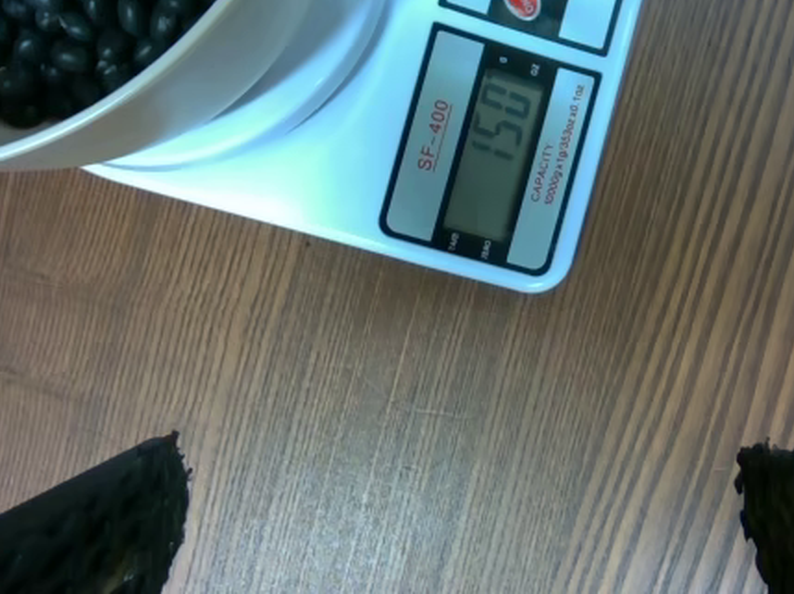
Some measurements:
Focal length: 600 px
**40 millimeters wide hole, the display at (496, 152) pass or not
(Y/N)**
Y

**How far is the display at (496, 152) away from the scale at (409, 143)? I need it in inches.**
about 1.1 inches

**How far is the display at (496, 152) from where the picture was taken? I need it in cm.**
about 18.8 centimeters

